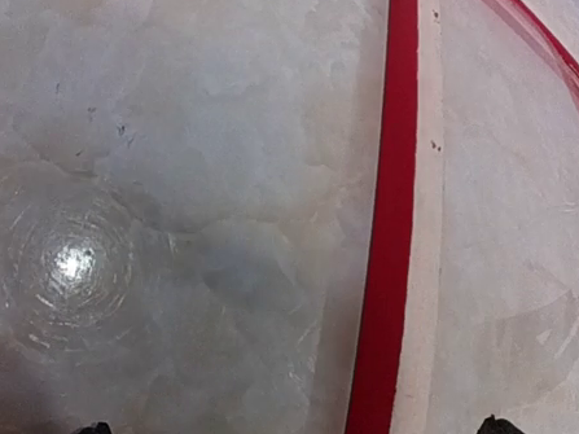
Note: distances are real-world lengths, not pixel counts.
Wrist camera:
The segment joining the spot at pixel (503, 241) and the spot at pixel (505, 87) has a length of 11 centimetres.
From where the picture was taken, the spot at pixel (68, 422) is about 9 centimetres away.
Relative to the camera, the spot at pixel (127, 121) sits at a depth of 12 centimetres.
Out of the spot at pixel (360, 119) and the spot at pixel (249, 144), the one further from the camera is the spot at pixel (360, 119).
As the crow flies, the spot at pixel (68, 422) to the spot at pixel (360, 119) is 14 centimetres.
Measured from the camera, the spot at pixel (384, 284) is 15 centimetres away.
